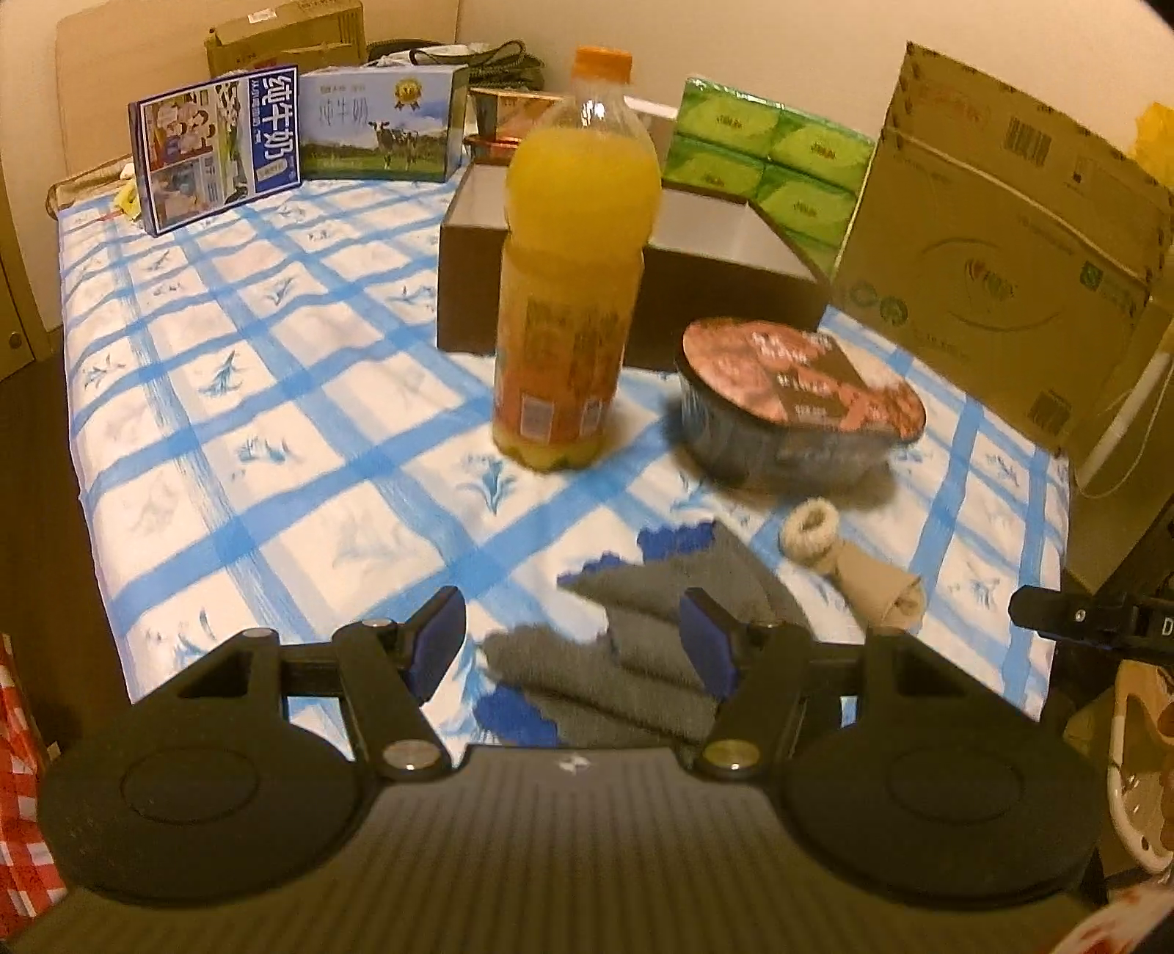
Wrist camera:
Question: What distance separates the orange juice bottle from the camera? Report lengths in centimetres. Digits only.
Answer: 25.1

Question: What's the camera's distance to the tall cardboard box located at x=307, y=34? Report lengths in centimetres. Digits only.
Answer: 95.4

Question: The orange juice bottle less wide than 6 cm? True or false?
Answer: false

